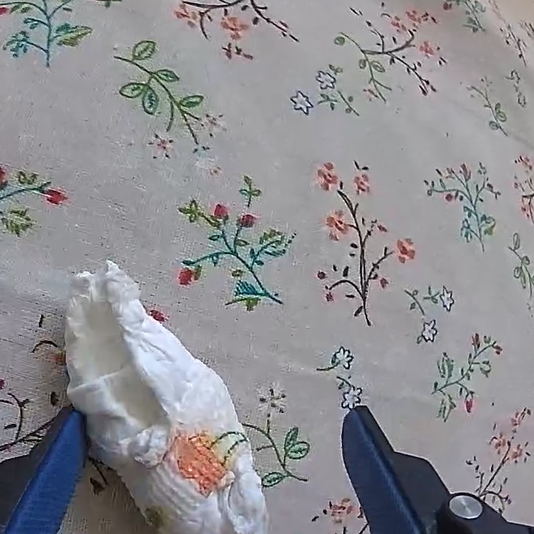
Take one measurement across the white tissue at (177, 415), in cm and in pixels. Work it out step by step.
Real size ≈ 3.6 cm
Edges: (109, 465), (224, 383)
Apparent size = sqrt((224 - 109)^2 + (465 - 383)^2) = 141 px
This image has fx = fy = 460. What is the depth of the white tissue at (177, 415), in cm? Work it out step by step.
Distance = focal length * real size / apparent size = 460 * 3.6 / 141 = 11.7 cm
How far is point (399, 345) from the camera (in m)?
0.173
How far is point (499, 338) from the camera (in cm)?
19.7
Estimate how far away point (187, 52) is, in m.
0.151
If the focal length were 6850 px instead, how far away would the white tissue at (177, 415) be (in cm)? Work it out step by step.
Distance = focal length * real size / apparent size = 6850 * 3.6 / 141 = 174.9 cm
